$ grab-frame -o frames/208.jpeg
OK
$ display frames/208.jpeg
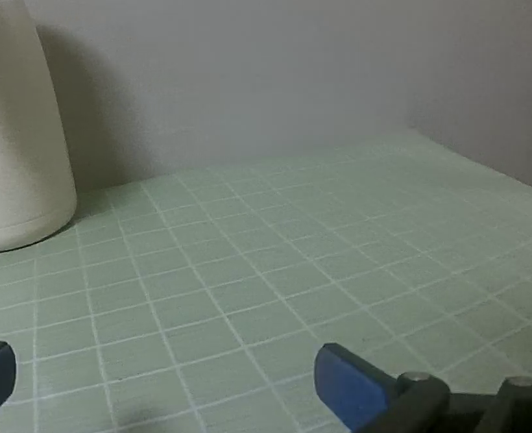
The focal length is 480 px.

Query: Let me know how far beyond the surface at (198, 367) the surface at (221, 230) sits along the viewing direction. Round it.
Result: 15 cm
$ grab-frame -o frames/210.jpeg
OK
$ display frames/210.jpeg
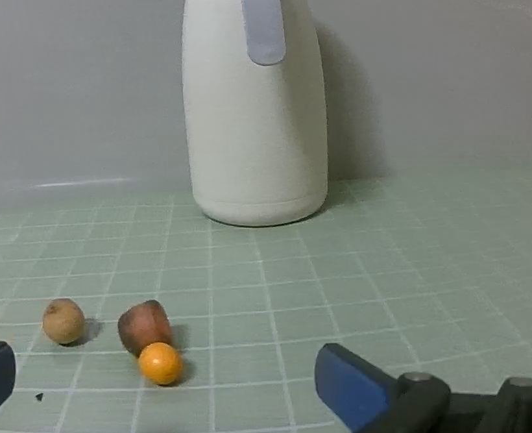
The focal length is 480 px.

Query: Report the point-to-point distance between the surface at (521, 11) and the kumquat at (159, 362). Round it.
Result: 57 cm
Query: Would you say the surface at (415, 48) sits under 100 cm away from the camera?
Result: yes
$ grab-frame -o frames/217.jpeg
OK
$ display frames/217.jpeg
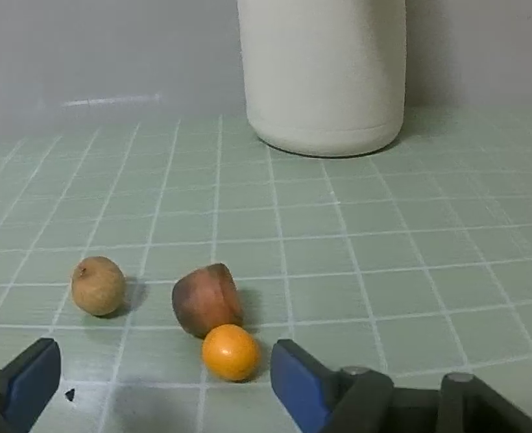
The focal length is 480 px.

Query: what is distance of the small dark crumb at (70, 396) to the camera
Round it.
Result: 17 cm
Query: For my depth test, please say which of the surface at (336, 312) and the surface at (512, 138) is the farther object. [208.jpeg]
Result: the surface at (512, 138)
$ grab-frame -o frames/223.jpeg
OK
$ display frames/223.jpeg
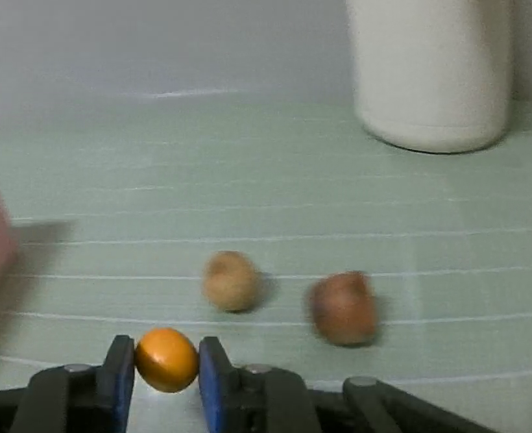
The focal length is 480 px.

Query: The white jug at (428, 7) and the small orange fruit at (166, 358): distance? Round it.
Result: 27 cm
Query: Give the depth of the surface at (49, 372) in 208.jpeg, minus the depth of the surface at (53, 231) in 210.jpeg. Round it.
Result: -20 cm
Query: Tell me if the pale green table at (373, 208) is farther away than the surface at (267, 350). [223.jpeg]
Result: yes
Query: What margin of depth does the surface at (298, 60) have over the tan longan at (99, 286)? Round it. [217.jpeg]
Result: 12 cm
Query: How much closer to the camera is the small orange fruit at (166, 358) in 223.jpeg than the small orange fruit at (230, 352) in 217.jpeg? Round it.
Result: 6 cm
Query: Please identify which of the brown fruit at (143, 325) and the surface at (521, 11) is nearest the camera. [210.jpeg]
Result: the brown fruit at (143, 325)
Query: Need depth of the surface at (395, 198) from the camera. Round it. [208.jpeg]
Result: 43 cm
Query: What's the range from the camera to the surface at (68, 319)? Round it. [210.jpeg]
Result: 26 cm
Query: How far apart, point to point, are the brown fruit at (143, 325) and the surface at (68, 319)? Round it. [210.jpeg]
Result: 5 cm
